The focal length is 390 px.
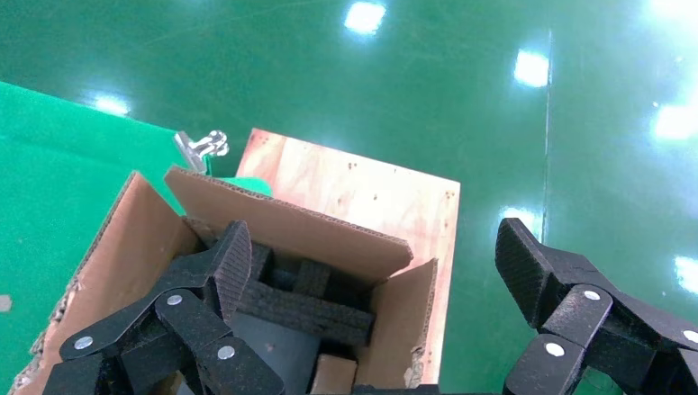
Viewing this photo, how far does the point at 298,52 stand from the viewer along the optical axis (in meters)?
0.62

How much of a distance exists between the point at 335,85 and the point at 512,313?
1.416 ft

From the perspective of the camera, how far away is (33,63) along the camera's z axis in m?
0.56

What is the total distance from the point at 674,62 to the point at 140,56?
921 millimetres

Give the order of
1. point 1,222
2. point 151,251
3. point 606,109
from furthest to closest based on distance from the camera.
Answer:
point 606,109 > point 1,222 > point 151,251

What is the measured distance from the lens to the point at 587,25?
0.72 meters

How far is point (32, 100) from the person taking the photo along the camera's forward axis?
0.54 meters

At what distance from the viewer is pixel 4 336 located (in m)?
0.46

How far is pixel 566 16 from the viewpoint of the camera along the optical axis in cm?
71.8

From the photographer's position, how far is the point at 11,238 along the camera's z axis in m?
0.49

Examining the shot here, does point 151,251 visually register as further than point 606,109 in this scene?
No

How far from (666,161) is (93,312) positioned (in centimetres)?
83.5

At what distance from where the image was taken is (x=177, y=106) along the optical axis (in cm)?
57.0

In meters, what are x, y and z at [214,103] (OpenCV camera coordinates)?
(-0.197, -0.137, 0.579)

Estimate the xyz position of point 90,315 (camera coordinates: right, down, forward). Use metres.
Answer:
(-0.187, 0.085, 0.279)

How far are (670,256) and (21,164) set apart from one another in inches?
37.87

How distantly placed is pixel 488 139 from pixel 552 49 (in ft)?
0.74

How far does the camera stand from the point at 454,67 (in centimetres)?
65.5

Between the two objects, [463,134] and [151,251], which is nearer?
[151,251]

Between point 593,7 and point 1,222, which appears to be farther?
point 593,7

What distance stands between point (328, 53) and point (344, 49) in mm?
28

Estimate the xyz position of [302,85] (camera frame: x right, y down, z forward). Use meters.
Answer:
(-0.072, -0.172, 0.606)

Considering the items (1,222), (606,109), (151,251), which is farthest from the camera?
(606,109)
